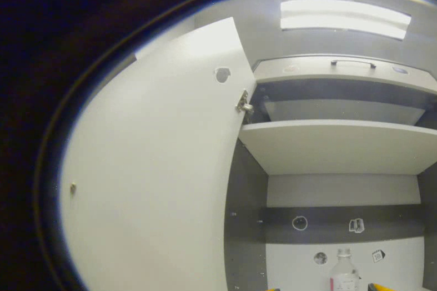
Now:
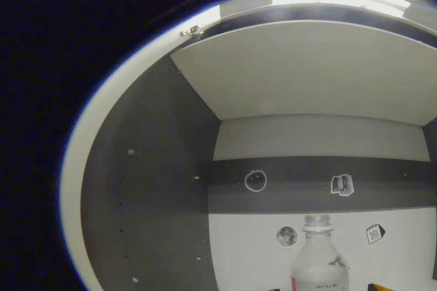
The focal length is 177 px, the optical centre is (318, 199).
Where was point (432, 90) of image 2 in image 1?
[420, 154]
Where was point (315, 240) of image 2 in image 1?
[341, 261]
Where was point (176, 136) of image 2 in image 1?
[249, 196]
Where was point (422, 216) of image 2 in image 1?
[413, 243]
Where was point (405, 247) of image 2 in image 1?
[399, 265]
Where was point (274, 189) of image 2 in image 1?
[311, 228]
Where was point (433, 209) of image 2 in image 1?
[421, 238]
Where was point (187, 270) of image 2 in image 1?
[255, 280]
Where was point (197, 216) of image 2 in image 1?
[258, 244]
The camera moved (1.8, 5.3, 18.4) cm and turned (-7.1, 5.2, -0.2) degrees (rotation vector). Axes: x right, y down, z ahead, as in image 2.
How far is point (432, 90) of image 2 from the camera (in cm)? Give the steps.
In image 1: (420, 154)
Lens distortion: too large to triangulate
Depth by eye ≈ 22.6 cm
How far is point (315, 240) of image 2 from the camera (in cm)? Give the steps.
In image 1: (341, 261)
Lens distortion: too large to triangulate
Depth by eye ≈ 16.7 cm
